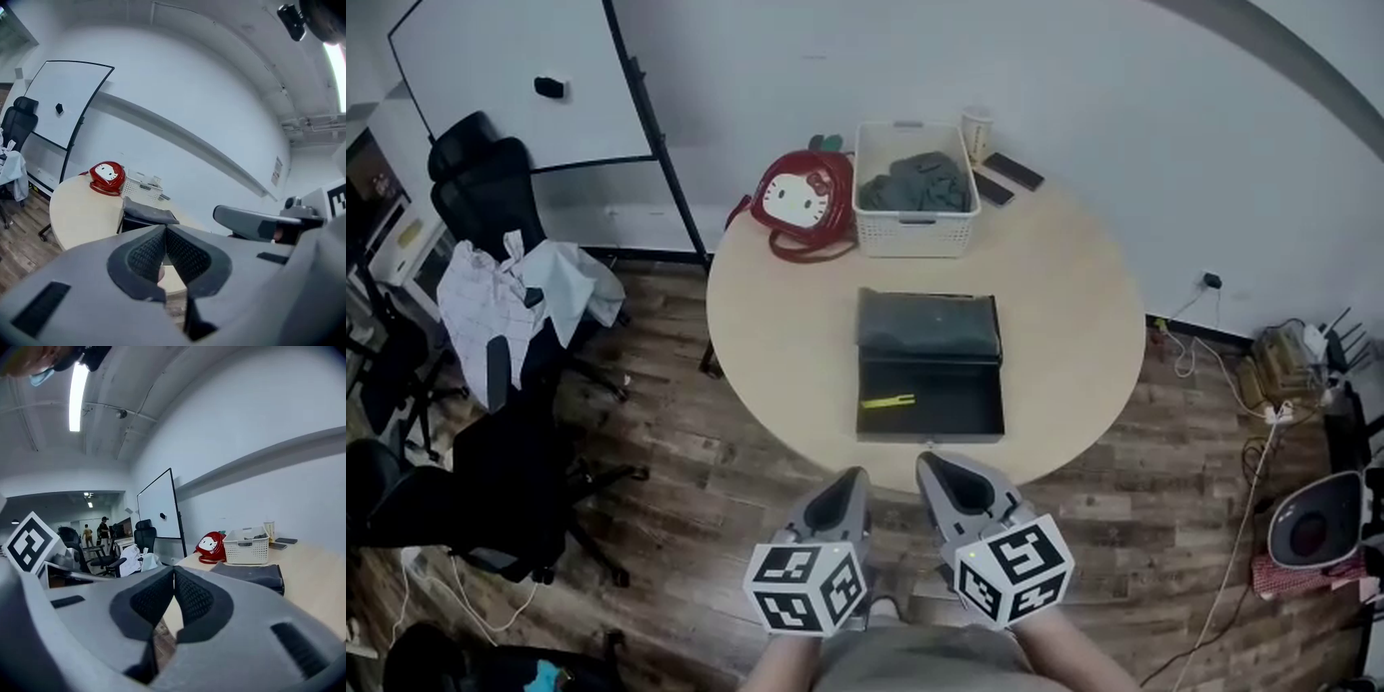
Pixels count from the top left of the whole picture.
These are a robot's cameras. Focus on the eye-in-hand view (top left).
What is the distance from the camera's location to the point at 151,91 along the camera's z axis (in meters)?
0.853

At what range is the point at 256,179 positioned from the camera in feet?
4.668

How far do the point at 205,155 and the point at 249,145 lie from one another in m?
0.741

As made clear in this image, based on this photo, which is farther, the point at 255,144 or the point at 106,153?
the point at 255,144

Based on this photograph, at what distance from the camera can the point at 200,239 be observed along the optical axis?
0.241 ft

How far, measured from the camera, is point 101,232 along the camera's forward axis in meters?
0.252

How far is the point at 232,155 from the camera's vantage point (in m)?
1.204

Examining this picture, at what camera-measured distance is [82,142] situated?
83.7cm

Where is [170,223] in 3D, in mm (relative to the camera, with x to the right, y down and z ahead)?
(-7, 204, 388)

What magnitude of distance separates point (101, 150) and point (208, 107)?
1289mm

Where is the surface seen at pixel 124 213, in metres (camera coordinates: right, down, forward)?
(-0.160, 0.136, 0.305)

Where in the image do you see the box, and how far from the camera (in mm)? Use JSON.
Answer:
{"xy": [132, 221], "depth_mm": 304}

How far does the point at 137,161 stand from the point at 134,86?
2.621ft

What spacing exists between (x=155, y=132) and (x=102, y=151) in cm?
60.3

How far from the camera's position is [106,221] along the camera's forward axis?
1.033 ft

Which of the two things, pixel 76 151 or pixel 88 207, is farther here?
pixel 76 151

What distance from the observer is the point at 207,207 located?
53.38 inches

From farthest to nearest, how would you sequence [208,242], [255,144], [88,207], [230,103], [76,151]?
[255,144], [230,103], [76,151], [88,207], [208,242]
